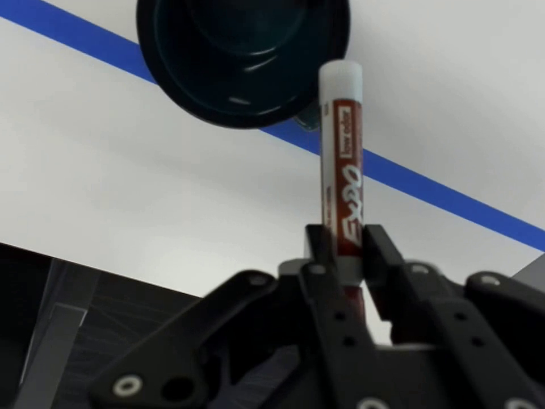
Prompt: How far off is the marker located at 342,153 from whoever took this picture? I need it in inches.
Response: About 6.6 inches

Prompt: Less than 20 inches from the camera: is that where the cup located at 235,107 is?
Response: Yes

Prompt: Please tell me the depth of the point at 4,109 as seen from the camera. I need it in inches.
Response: About 12.8 inches

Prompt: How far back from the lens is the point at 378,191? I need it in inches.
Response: About 15.1 inches

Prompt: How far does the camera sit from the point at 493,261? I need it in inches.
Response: About 17.5 inches

